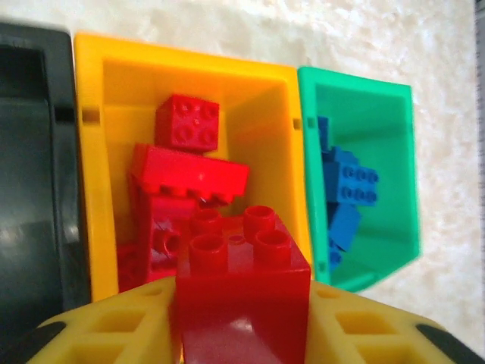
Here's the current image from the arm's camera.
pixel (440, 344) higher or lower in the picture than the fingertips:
lower
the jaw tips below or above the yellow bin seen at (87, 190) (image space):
below
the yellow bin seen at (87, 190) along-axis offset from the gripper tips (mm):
38
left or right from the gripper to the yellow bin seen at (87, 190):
left
